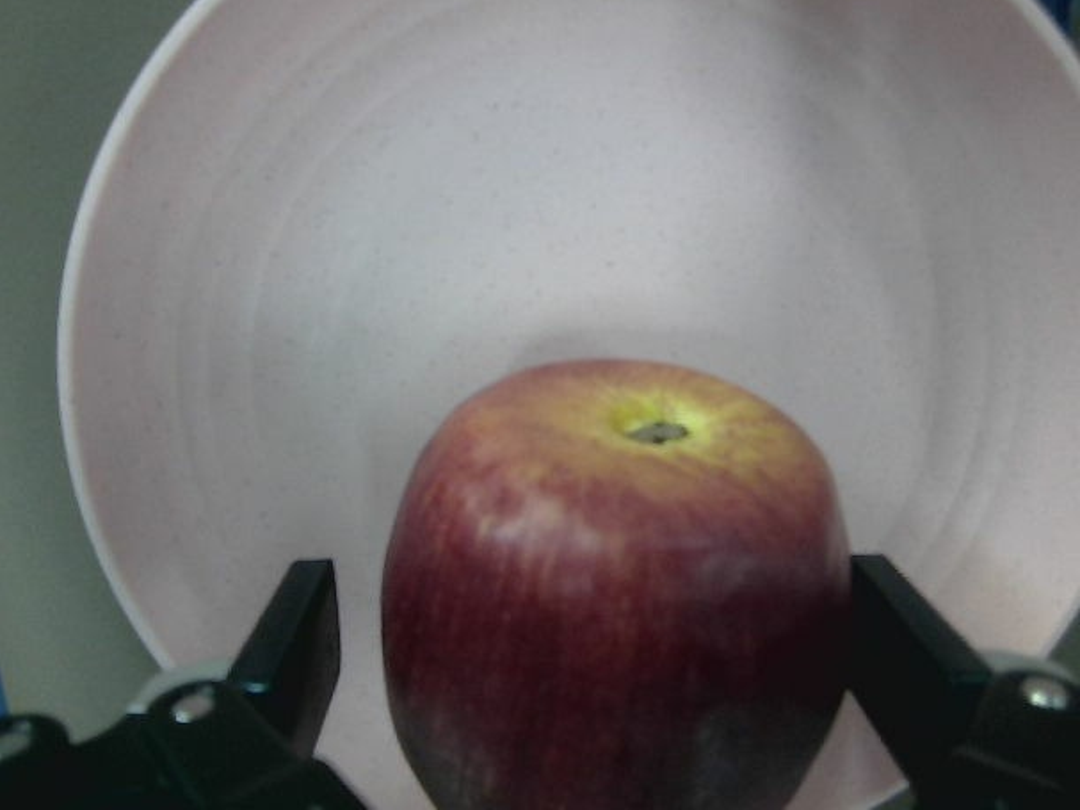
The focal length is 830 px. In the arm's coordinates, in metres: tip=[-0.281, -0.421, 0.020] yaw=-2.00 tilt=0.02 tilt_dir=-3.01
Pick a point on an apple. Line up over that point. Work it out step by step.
Apple: pixel (614, 597)
Spot straight below the gripper: (585, 581)
Error right in the image ≈ 0.001 m
Error up in the image ≈ 0.025 m
Image right, in the arm's axes = (cos(yaw), sin(yaw)) = (cos(-2.00), sin(-2.00)) = (-0.416, -0.909)
Image up, in the arm's axes = (-sin(yaw), cos(yaw)) = (0.909, -0.416)
Move = error right × image right + error up × image up = 0.001 × (-0.416, -0.909) + 0.025 × (0.909, -0.416) = (0.022, -0.011) m
Goal = tip + move = (-0.281, -0.421) + (0.022, -0.011) = (-0.259, -0.432) m
Length of the move = √(0.022² + (-0.011)²) = 0.025 m
Already lined up (within 0.02 m)? 0.025 ≥ 0.02, so no
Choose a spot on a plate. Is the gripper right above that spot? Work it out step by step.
Plate: pixel (390, 182)
Spot straight below the gripper: (585, 581)
Error right in the image ≈ -0.037 m
Error up in the image ≈ 0.076 m
Image right, in the arm's axes = (cos(yaw), sin(yaw)) = (cos(-2.00), sin(-2.00)) = (-0.416, -0.909)
Image up, in the arm's axes = (-sin(yaw), cos(yaw)) = (0.909, -0.416)
Move = error right × image right + error up × image up = -0.037 × (-0.416, -0.909) + 0.076 × (0.909, -0.416) = (0.084, 0.002) m
Goal = tip + move = (-0.281, -0.421) + (0.084, 0.002) = (-0.197, -0.419) m
Length of the move = √(0.084² + 0.002²) = 0.084 m
Lined up (within 0.02 m)? 0.084 ≥ 0.02, so no
